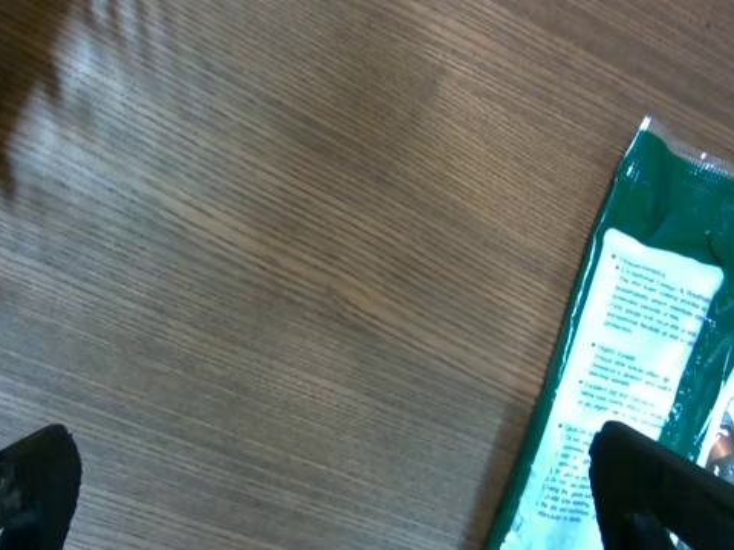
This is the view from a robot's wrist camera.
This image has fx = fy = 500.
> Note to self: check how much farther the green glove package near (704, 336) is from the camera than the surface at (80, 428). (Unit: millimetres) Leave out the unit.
37
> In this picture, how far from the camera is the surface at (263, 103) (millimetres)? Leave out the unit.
180
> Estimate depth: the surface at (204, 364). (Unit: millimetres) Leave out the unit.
181
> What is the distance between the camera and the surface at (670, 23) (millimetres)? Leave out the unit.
210
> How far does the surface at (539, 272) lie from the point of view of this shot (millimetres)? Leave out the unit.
205
